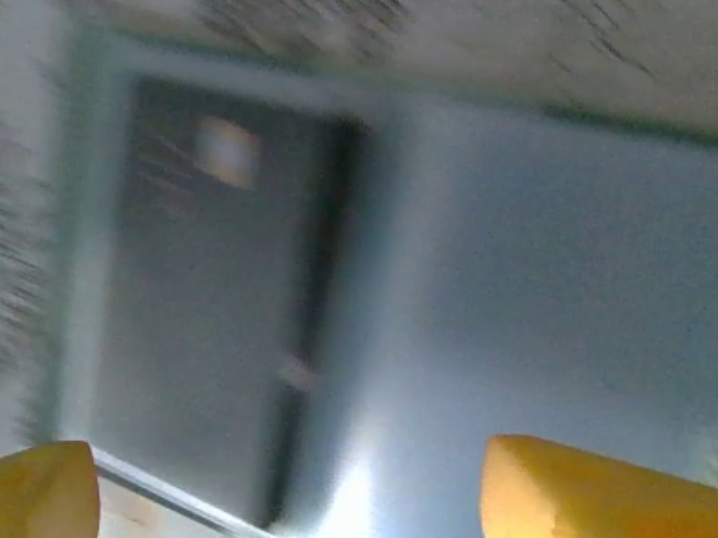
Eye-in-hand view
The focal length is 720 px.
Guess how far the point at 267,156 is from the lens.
13.6 centimetres or so.
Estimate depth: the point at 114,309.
Roughly 15.6 centimetres.
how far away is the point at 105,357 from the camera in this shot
I'd estimate 15.8 centimetres.
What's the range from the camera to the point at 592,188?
The depth is 12.6 centimetres.
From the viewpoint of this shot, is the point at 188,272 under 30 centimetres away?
Yes
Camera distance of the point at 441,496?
13.6 centimetres from the camera.
